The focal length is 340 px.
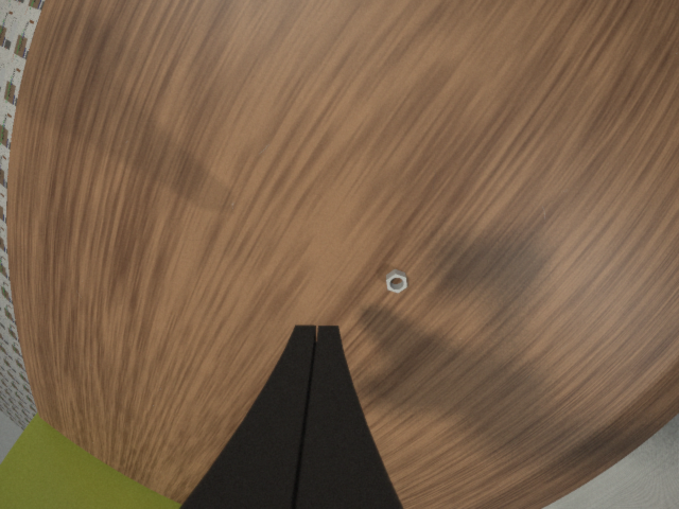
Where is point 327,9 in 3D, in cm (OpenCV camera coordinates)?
(-0.5, -10.0, 11.4)

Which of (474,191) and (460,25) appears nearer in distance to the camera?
(460,25)

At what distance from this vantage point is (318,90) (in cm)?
13.0

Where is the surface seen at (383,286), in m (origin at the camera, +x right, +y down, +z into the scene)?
(0.022, 0.016, 0.170)

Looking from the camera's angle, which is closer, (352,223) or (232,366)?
(352,223)

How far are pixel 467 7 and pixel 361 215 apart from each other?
4.14 inches

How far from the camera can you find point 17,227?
0.579ft

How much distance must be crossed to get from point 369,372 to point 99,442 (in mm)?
391

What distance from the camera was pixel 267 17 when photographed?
0.382 feet

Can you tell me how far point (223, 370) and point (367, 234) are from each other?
0.137 meters

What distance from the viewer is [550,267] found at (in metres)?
0.157

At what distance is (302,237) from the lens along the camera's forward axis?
0.161m

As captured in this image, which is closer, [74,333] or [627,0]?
[627,0]

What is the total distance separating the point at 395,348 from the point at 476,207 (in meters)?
0.092

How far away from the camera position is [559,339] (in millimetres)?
178

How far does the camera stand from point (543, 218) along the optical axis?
0.479 feet

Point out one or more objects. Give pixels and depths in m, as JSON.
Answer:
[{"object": "nut", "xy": [399, 285], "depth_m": 0.167}]

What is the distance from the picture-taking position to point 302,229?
16.0 centimetres
